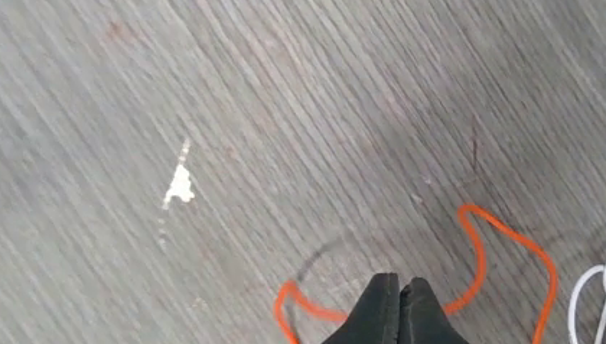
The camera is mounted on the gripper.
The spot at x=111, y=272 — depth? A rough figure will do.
0.22 m

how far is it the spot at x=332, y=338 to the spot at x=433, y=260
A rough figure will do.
0.10 m

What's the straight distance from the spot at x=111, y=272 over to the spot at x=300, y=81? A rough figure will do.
0.09 m

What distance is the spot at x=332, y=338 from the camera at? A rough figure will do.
0.10 m

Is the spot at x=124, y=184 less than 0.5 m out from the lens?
Yes

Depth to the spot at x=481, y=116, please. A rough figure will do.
0.18 m

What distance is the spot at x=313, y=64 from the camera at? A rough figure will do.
0.20 m

